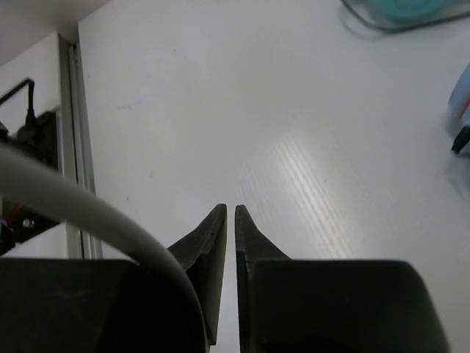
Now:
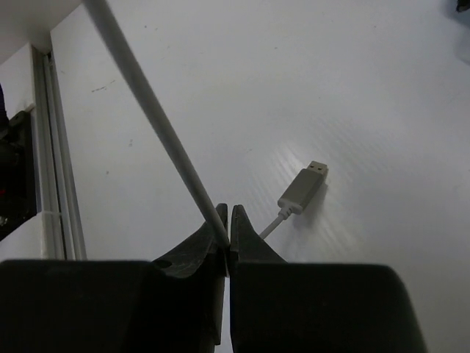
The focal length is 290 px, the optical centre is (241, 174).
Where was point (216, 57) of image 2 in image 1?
[238, 108]
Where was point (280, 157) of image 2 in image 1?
[281, 228]
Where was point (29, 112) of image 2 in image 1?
[54, 113]
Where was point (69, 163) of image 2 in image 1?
[91, 177]
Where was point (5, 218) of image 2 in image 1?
[31, 221]
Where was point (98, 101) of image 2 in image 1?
[122, 120]
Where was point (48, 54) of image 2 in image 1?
[73, 44]
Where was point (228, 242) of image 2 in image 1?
on the gripper
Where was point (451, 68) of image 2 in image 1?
[437, 185]
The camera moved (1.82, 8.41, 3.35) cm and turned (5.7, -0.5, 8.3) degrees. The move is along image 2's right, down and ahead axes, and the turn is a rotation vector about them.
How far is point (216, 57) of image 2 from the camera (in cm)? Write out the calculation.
Match in image 1: (238, 108)
Lens distortion: small
Corrected for the turn = (238, 108) rotated by (-5.7, 0.5, -8.3) degrees = (233, 139)
Parallax in y = 139 - 57 = 82 px
Pixels from centre = 139 - 174 = -35 px
Depth = (focal length · move down - pixels from centre · move ahead) / parallax = (290 · 8.41 - (-35) · 3.35) / 82 = (2438.9 - (-117.25)) / 82 = 2556.15 / 82 = 31.2 cm
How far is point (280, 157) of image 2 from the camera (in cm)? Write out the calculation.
Match in image 1: (281, 228)
Lens distortion: small
Corrected for the turn = (281, 228) rotated by (-5.7, 0.5, -8.3) degrees = (294, 252)
Parallax in y = 252 - 157 = 95 px
Pixels from centre = 252 - 174 = 78 px
Depth = (focal length · move down - pixels from centre · move ahead) / parallax = (290 · 8.41 - 78 · 3.35) / 95 = (2438.9 - 261.3) / 95 = 2177.6 / 95 = 22.9 cm
